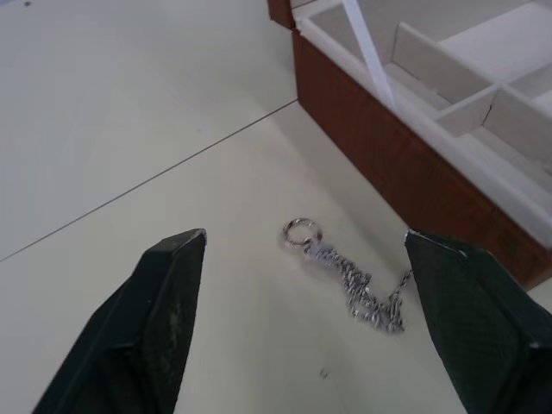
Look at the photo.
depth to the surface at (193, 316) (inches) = 3.4
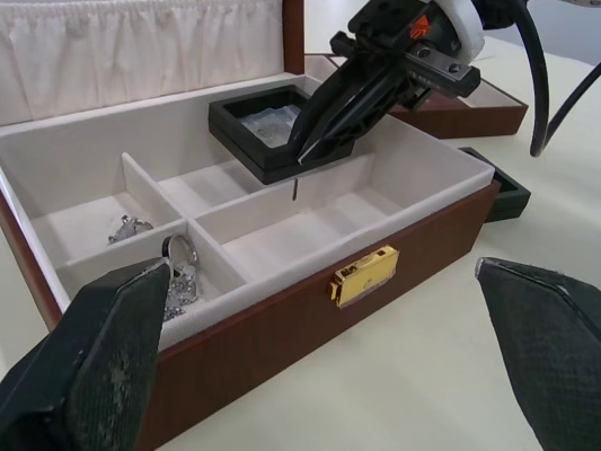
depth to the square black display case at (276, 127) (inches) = 11.5
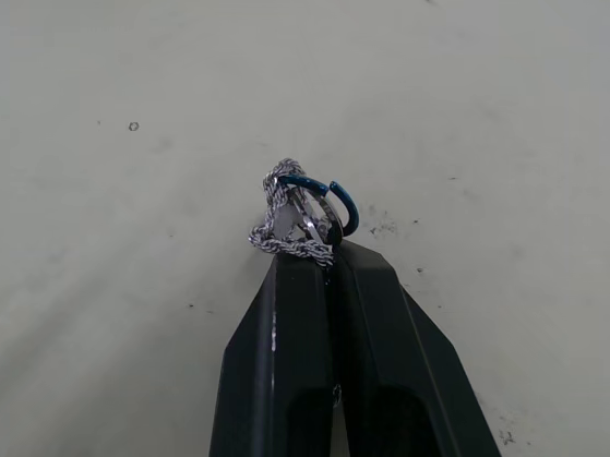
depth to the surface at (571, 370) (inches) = 3.6
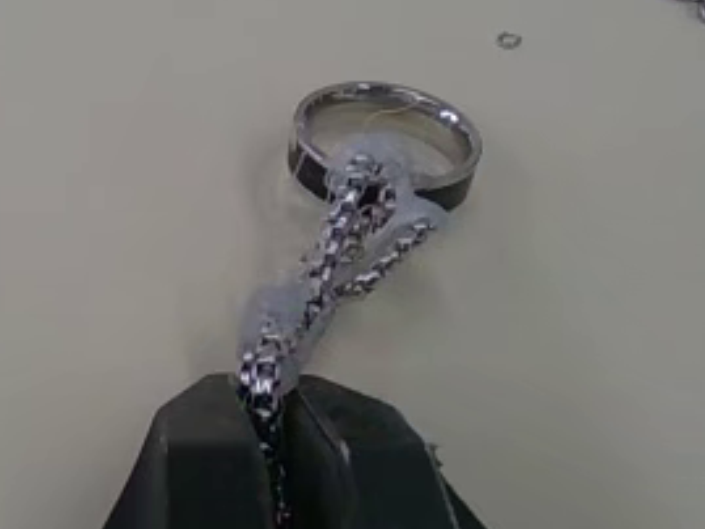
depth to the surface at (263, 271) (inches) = 4.7
